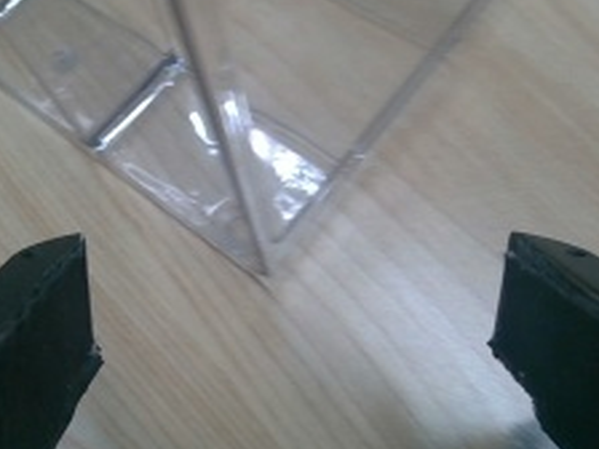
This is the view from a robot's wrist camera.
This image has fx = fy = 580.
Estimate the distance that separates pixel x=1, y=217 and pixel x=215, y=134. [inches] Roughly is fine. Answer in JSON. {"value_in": 3}
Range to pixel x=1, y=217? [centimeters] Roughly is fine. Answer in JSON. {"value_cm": 19}
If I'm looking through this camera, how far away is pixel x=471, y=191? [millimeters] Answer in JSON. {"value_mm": 186}
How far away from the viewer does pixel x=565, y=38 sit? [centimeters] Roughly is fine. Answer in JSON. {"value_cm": 20}
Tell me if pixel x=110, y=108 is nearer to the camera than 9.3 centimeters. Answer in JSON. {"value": false}
